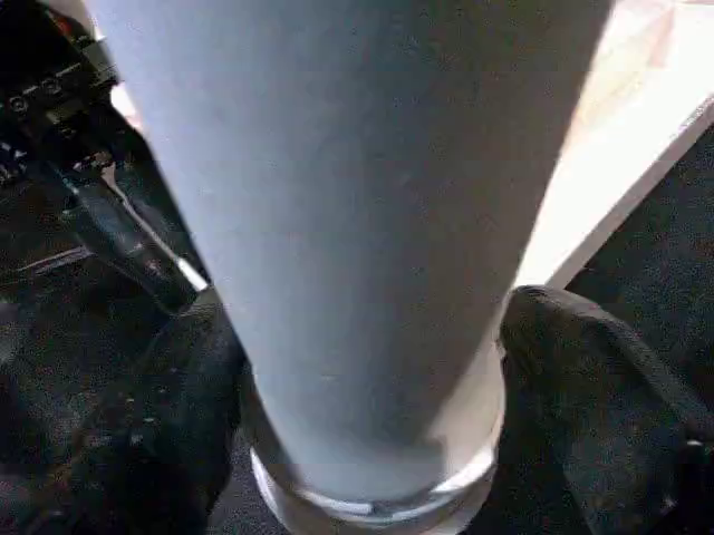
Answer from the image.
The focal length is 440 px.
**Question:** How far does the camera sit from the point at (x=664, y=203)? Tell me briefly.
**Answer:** It's about 197 mm away.

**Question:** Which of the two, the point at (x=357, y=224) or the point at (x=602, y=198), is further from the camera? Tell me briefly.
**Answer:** The point at (x=602, y=198) is further.

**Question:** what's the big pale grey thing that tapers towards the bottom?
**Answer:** it looks like a smooth tube or leg with a ring around its lower end.

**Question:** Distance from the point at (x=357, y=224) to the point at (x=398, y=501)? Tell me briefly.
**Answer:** 64 mm

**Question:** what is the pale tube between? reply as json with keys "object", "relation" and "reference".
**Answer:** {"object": "pale tube", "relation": "between", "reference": "two dark gripper fingers"}

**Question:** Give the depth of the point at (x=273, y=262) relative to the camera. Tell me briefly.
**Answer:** About 48 mm from the camera.

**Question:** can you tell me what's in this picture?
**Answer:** a close-up of a thick pale grey tube-shaped piece between two dark gripper fingers, with a light-coloured board and some dark equipment behind it.

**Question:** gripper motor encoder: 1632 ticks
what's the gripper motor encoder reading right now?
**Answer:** 1632 ticks

